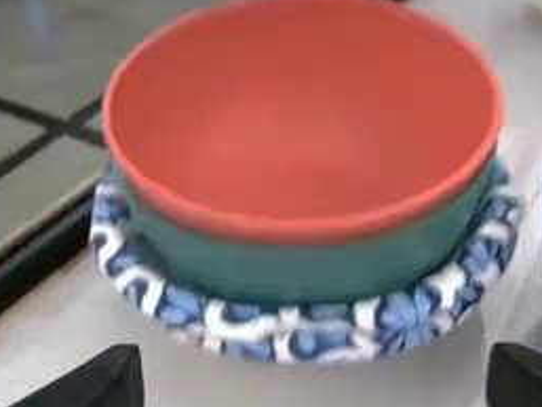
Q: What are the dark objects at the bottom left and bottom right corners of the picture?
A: They are the fingers of a gripper.
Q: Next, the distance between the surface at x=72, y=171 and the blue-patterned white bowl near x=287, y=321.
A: My estimate is 159.5 centimetres.
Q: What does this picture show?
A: A bowl with a reddish-orange inside and a teal outside sits in a blue-and-white patterned holder or dish on a light surface, with dark gripper fingers at the bottom edge.
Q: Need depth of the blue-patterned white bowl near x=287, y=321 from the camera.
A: The blue-patterned white bowl near x=287, y=321 sits about 24.7 centimetres away.
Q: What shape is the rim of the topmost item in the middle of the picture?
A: Round
